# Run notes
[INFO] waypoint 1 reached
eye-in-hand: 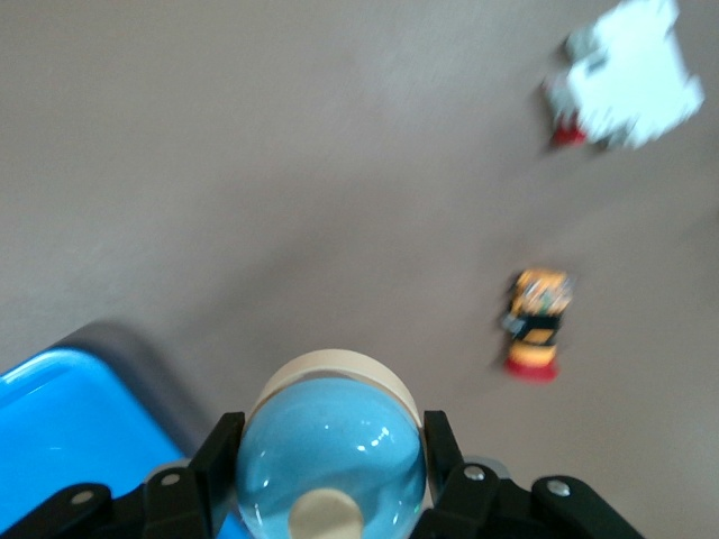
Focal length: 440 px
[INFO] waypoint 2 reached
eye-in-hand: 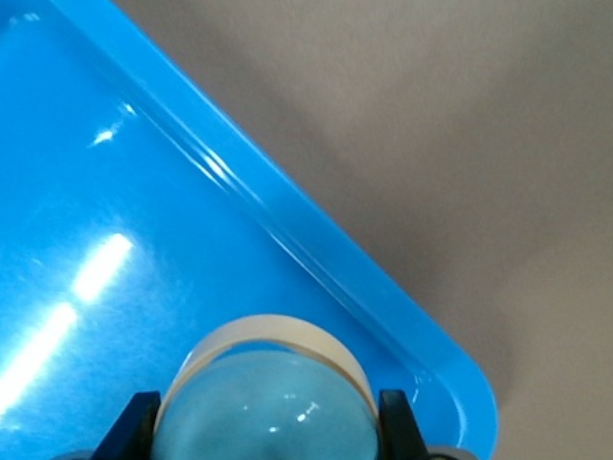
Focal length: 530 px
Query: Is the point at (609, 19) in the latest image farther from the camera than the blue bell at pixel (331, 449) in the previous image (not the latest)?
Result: yes
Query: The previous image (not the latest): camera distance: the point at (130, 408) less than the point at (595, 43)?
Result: no
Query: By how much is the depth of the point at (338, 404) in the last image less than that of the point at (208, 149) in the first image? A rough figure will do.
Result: 167 millimeters
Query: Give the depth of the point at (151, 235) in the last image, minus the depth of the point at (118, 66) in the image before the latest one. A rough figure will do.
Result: -67 millimeters
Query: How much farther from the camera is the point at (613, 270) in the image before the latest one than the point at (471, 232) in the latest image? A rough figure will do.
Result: 118 millimeters
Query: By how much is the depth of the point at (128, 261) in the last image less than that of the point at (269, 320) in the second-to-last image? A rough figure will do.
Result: 117 millimeters
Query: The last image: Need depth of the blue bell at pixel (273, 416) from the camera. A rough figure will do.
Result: about 119 millimeters
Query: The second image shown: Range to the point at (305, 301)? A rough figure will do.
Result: about 213 millimeters
